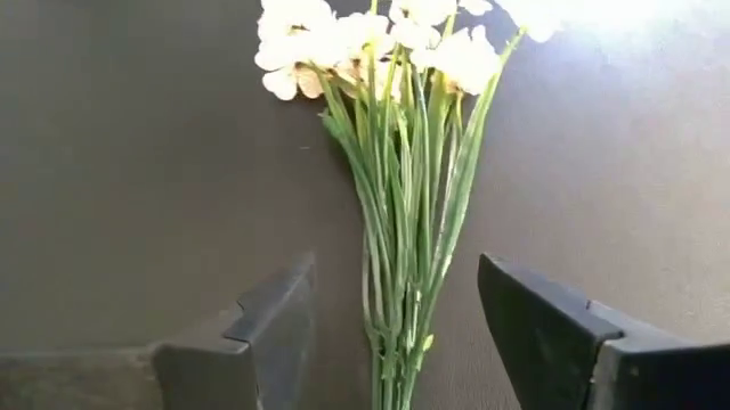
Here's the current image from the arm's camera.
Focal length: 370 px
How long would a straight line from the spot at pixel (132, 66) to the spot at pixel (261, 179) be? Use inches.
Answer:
4.2
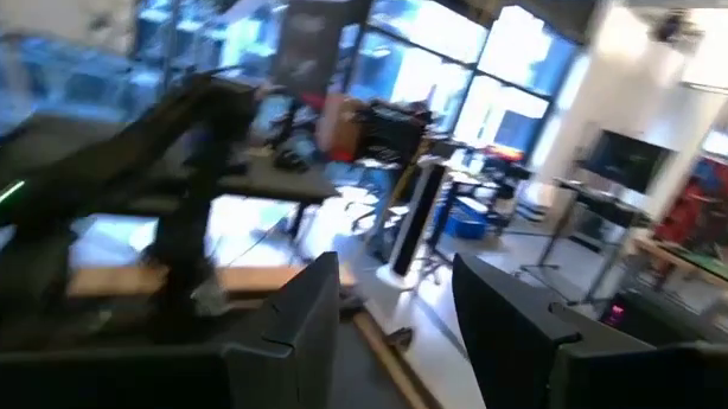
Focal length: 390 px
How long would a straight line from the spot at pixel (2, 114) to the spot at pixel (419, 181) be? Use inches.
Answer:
108.3
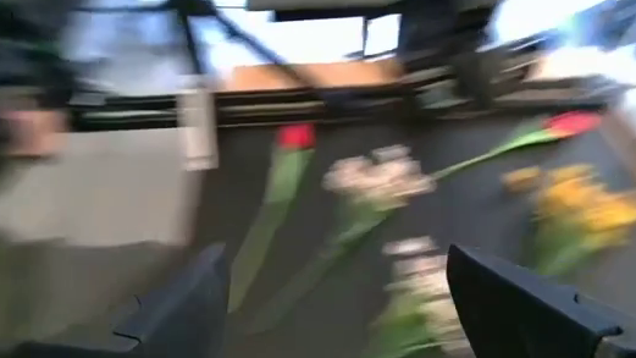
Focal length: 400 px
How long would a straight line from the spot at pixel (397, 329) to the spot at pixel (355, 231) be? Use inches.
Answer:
5.7
